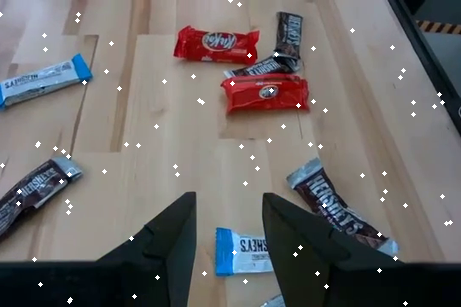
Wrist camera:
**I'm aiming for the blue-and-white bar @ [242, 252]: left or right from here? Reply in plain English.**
I'm going with right.

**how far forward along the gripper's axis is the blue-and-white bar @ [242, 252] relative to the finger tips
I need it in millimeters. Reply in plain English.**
Something like 63 mm.

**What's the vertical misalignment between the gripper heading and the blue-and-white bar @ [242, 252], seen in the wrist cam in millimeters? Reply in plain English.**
A correction of 75 mm down.

